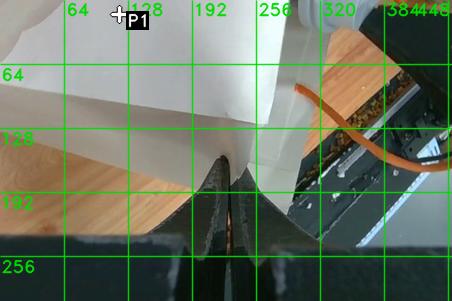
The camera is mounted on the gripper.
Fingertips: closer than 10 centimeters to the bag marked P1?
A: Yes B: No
A

